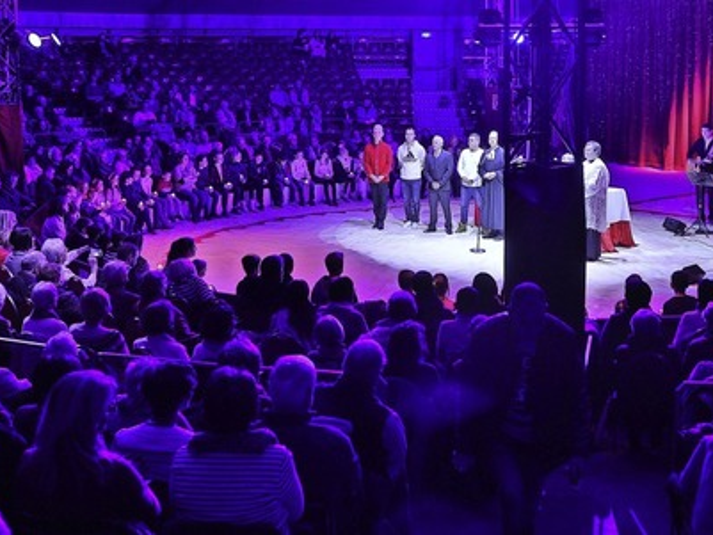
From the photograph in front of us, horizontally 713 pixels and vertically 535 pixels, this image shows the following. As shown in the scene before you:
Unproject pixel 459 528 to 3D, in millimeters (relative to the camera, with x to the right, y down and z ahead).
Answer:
(503, 1276, 6117)

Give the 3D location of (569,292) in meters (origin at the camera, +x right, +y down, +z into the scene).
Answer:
(1.29, 0.15, 7.56)

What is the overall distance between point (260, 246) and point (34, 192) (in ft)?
9.59

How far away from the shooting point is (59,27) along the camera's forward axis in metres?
26.9

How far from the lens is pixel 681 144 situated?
24981 mm

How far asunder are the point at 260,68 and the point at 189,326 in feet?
63.0

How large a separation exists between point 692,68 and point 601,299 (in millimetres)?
12906

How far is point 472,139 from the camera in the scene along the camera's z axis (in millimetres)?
16499

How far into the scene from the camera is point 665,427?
7.02 meters

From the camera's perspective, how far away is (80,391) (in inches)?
152

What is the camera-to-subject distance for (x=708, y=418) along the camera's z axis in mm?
6198

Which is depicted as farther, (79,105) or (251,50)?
(251,50)

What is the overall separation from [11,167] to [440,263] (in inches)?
226

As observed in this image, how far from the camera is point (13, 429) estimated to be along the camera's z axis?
15.3ft

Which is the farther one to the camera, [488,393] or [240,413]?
[488,393]

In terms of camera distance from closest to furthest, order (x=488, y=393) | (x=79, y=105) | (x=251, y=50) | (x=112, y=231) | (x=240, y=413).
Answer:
(x=240, y=413) < (x=488, y=393) < (x=112, y=231) < (x=79, y=105) < (x=251, y=50)

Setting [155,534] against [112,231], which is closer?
[155,534]

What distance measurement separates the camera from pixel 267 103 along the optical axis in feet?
82.2

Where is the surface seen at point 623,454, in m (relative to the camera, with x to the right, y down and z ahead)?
(1.54, 1.08, 7.19)

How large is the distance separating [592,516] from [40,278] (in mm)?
4883

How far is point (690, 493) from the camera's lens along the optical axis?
11.5 ft

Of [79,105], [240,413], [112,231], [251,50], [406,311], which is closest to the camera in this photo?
[240,413]

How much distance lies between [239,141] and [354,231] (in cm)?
480
